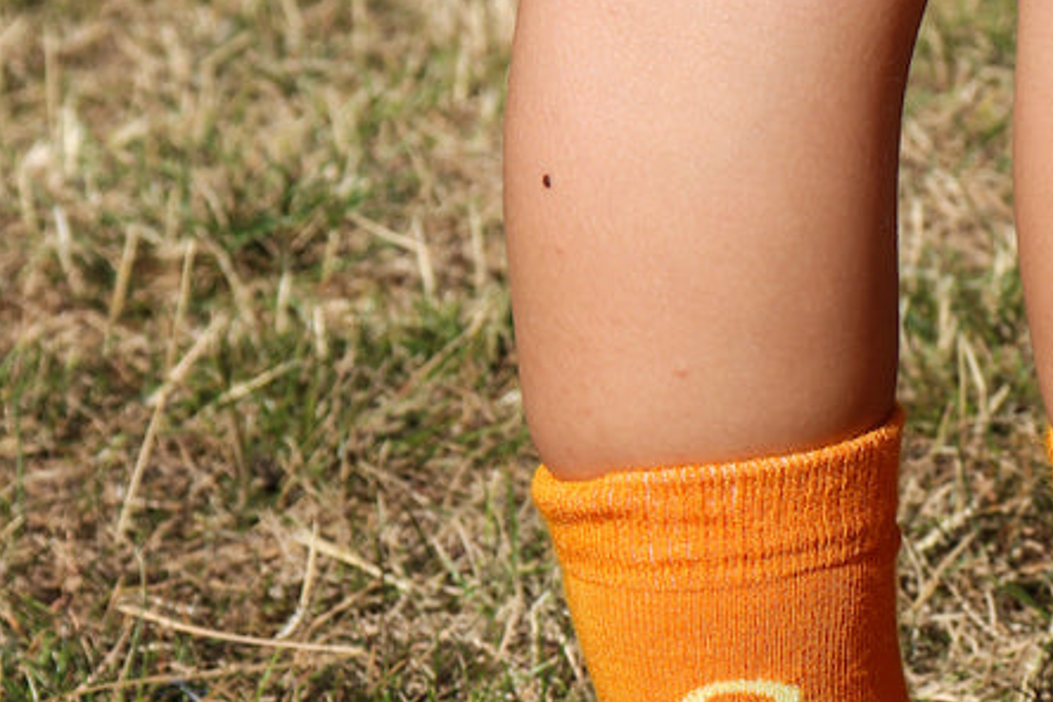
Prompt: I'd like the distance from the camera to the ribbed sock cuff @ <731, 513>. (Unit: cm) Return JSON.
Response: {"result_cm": 67.6}

